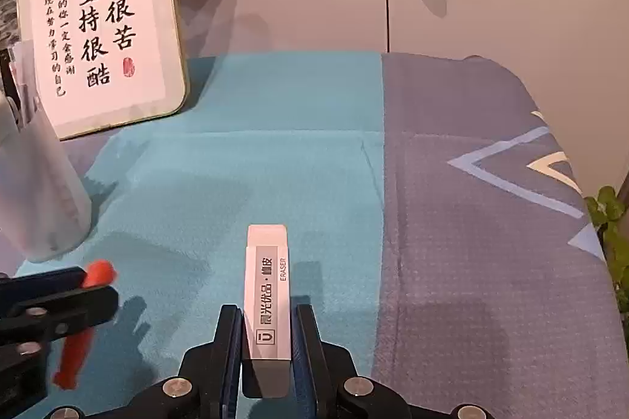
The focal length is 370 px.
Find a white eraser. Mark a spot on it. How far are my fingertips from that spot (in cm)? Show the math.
Where the fingertips would meet: at (268, 322), depth ~ 12.9 cm
White eraser: at (266, 364), depth ~ 11.3 cm
Ahead = object depth - fingertip depth = 11.3 - 12.9 = -1.6 cm
Right of the fingertips ~ -0.1 cm
Down from the fingertips ~ 1.0 cm
Total distance = sqrt(ahead**2 + right**2 + down**2) = sqrt((-1.6)**2 + (-0.1)**2 + 1.0**2) = 1.9 cm
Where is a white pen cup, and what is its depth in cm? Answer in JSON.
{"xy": [27, 184], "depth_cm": 20.1}
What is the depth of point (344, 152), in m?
0.27
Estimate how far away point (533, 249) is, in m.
0.18
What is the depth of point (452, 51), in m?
0.51
